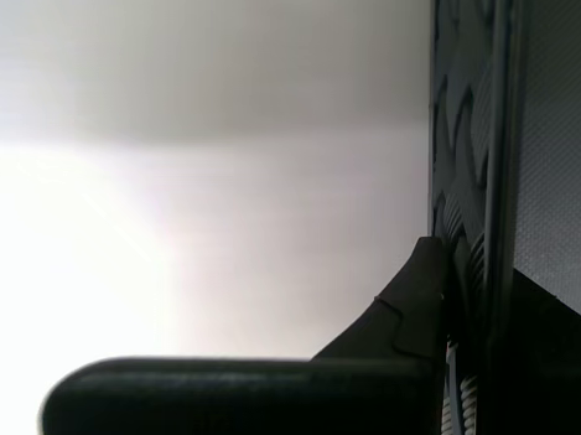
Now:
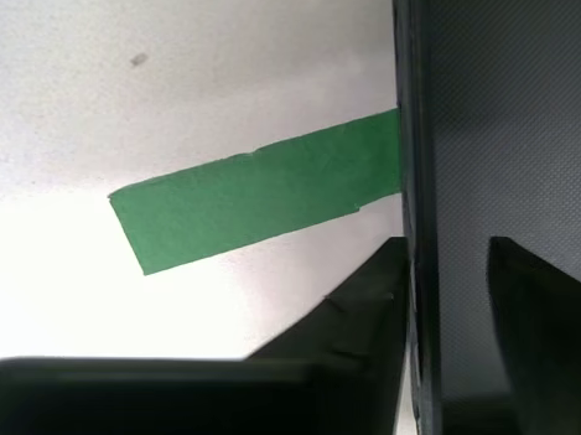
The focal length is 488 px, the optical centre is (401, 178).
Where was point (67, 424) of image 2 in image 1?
on the gripper
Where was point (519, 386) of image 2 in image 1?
on the gripper
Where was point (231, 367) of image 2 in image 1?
on the gripper
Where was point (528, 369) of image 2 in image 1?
on the gripper
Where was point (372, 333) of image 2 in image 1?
on the gripper
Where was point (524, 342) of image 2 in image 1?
on the gripper
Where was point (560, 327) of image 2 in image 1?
on the gripper
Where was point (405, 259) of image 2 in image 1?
on the gripper
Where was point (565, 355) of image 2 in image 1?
on the gripper
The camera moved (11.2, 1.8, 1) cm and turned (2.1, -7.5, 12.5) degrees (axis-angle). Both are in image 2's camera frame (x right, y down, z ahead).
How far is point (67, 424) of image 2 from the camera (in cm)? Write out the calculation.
In image 1: it moves with the camera, so can't triangulate
Estimated depth ≈ 3.5 cm
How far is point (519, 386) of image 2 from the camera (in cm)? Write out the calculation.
In image 1: it moves with the camera, so can't triangulate
Estimated depth ≈ 8.3 cm
